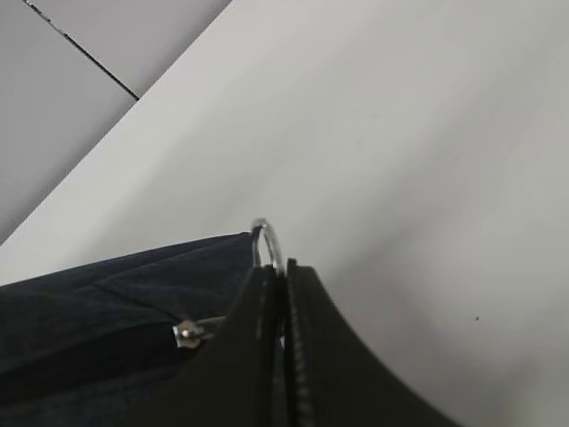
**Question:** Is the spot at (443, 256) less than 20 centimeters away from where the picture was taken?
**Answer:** no

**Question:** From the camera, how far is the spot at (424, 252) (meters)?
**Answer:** 0.296

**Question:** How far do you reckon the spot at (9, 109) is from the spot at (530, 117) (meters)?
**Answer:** 0.665

